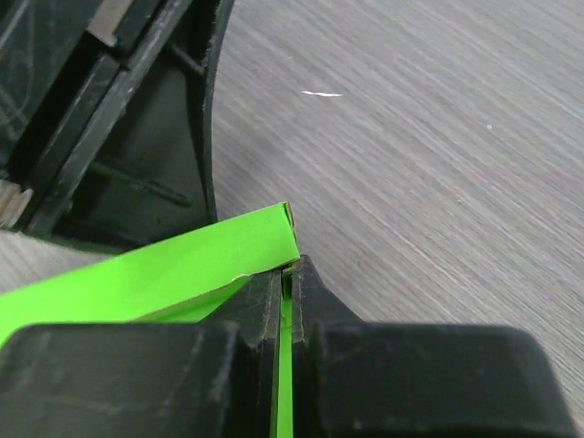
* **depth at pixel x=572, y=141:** 246 mm
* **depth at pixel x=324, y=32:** 263 mm
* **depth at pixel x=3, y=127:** 73 mm
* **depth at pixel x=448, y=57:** 264 mm
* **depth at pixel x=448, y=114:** 245 mm
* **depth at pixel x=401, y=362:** 33 mm
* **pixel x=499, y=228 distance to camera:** 217 mm
